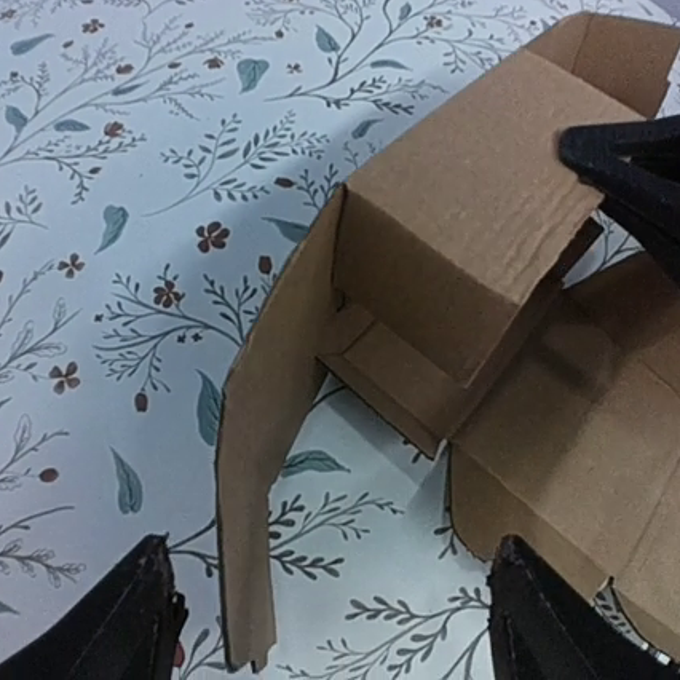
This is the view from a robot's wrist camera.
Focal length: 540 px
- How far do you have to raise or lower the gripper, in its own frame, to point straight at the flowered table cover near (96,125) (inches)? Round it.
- 2in up
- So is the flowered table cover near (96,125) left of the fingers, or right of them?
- Left
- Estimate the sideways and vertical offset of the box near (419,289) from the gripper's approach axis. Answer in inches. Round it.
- 1in to the right, 1in up
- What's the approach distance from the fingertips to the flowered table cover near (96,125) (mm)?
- Approximately 227mm
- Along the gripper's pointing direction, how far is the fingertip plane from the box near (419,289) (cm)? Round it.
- Approximately 7cm
